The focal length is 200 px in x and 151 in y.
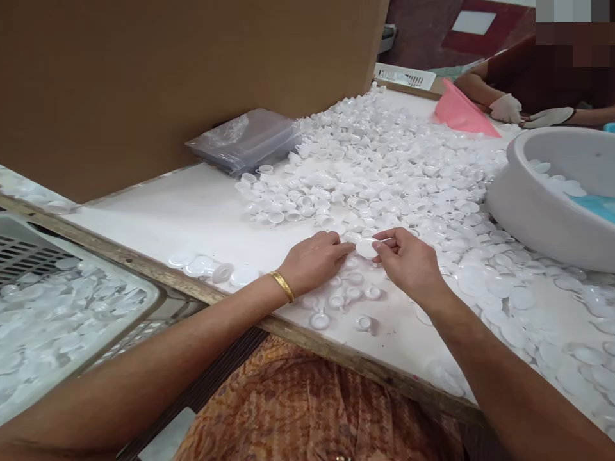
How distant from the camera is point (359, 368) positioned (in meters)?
0.232

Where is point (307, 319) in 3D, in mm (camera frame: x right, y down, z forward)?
(2, 167, 290)

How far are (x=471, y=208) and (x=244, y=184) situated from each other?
18.47 inches

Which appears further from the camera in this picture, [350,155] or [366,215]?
[350,155]

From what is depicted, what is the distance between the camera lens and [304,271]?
24.5cm

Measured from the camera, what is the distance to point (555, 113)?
0.584 meters

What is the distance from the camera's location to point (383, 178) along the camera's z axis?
45.2cm

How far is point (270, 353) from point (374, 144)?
25.50 inches

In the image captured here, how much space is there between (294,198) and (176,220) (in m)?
0.216

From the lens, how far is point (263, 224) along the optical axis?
38.5 centimetres

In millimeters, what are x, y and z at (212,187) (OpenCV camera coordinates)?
(-188, -116, 429)

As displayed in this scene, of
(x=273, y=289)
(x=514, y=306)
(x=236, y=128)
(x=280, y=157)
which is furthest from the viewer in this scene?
(x=280, y=157)

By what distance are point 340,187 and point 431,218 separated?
0.198m

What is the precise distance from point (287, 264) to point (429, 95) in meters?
1.062

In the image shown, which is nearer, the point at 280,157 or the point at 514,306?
the point at 514,306

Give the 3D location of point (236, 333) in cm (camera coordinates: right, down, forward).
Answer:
(-7.0, 13.7, 21.6)

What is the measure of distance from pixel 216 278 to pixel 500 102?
3.720 ft

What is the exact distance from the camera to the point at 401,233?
0.253 m

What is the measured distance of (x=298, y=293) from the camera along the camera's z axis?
0.795ft

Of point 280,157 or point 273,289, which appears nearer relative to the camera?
point 273,289

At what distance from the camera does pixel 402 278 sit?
0.219m

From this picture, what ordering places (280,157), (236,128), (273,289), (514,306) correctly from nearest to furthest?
(273,289) → (514,306) → (236,128) → (280,157)

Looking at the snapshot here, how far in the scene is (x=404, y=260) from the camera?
0.737 ft
